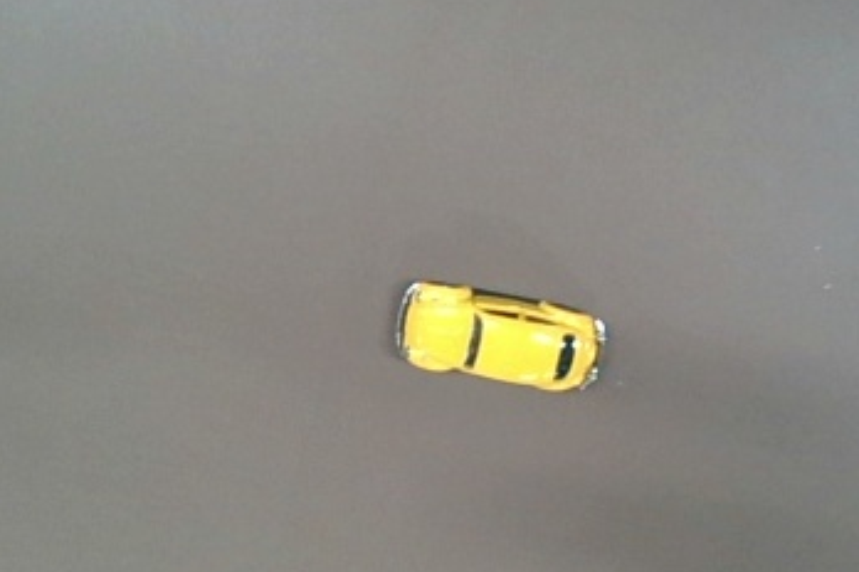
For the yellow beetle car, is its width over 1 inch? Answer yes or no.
yes
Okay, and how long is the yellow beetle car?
4.5 inches
